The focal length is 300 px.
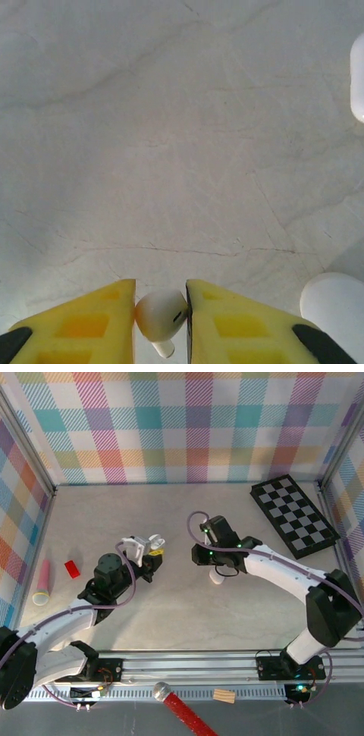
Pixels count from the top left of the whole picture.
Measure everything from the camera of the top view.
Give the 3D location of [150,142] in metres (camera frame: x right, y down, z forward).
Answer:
(-0.026, -0.031, 0.239)

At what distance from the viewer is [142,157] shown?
240 mm

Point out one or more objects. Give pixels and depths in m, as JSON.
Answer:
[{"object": "white earbud", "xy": [160, 312], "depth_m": 0.085}]

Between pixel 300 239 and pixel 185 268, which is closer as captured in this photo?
pixel 300 239

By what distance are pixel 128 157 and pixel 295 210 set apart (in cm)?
13.1

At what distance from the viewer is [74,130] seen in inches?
10.44

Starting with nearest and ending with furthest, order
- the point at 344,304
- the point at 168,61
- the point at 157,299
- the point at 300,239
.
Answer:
the point at 157,299 → the point at 344,304 → the point at 300,239 → the point at 168,61

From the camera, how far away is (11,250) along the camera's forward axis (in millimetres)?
275

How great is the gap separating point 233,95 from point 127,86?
91 mm

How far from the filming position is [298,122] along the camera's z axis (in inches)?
8.06

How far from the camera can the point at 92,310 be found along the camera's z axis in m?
0.069

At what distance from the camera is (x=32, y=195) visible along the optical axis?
273 millimetres

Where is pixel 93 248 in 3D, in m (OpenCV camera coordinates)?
(-0.075, 0.056, 0.245)

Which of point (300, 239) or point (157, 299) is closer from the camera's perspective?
point (157, 299)

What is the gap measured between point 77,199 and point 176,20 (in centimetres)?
17.2

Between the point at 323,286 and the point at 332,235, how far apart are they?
3.3 cm

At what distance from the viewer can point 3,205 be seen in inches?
11.20

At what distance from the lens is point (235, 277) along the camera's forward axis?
0.207m
